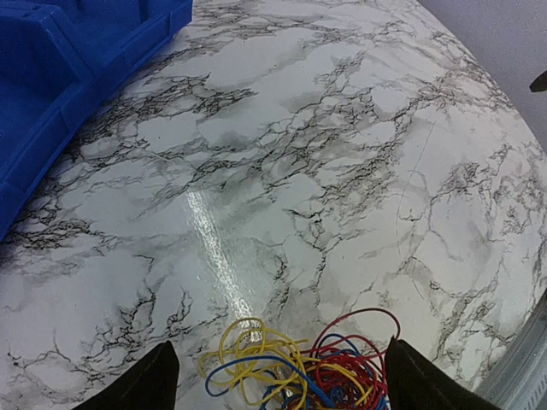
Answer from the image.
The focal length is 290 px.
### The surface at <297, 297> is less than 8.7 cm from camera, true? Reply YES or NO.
NO

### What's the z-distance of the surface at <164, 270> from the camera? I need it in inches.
approx. 7.9 in

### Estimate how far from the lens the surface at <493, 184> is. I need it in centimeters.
approx. 32.1 cm

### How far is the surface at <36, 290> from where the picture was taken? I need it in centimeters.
approx. 16.8 cm

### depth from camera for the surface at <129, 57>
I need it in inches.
approx. 8.7 in

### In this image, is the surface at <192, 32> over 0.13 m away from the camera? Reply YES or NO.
YES

